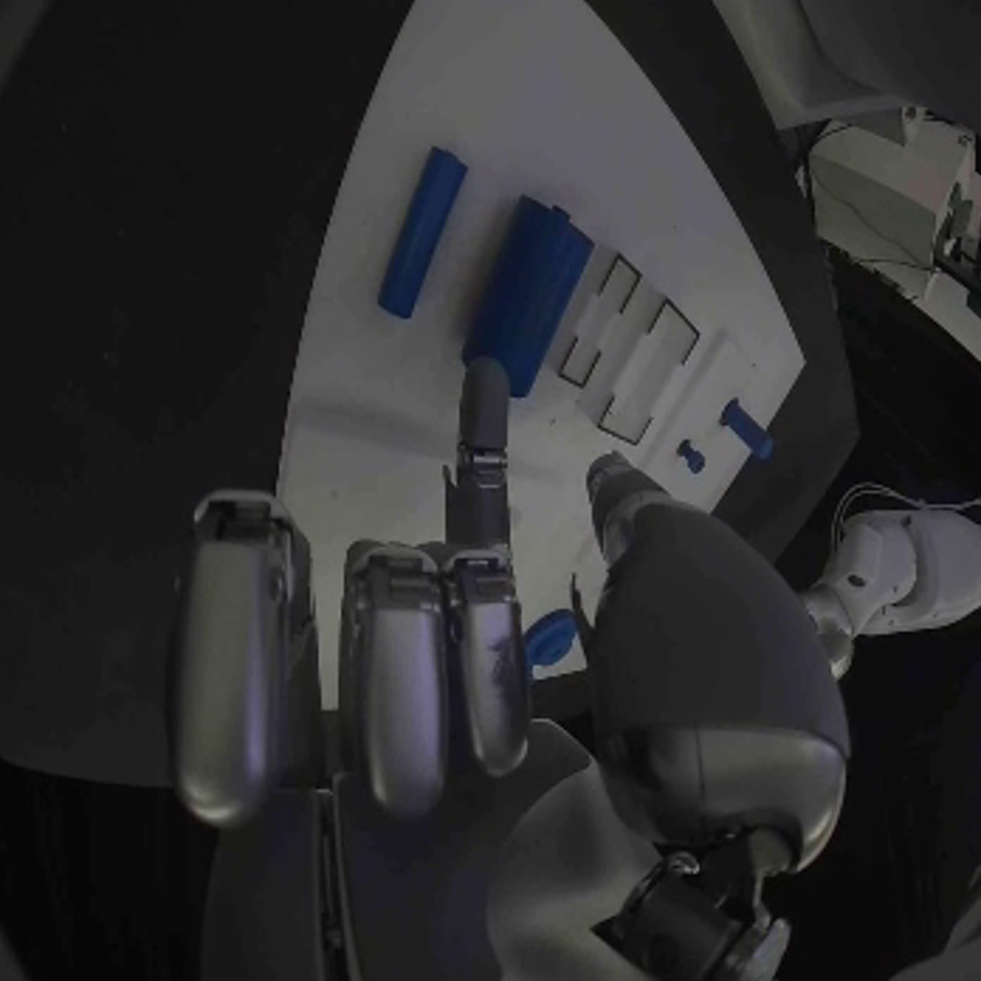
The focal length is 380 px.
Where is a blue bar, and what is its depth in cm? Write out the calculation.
Position in the image: (443, 176)
Endpoints: (391, 311), (450, 155)
Size in the image = √((450 − 391)² + (311 − 155)²) = 167 px
Actual size ≈ 5.0 cm
Distance = focal length × actual size / size in the image = 380 × 5.0 / 167 = 11.4 cm
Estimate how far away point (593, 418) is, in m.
0.20
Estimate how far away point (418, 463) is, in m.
0.18
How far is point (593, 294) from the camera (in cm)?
17.2
